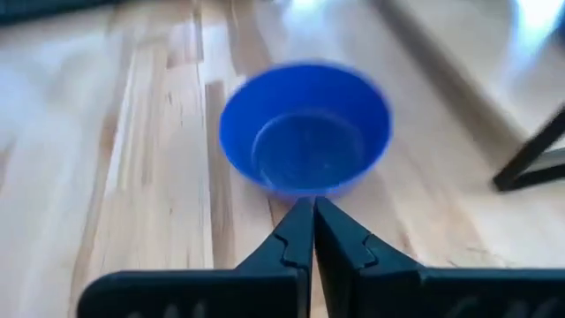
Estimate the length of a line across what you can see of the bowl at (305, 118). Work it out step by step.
Real span ≈ 11.9 cm
Edges: (220, 131), (390, 131)
Span in the image = 390 - 220 = 170 px
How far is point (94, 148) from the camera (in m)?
0.260
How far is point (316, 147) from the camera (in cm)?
23.3
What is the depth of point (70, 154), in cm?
25.9
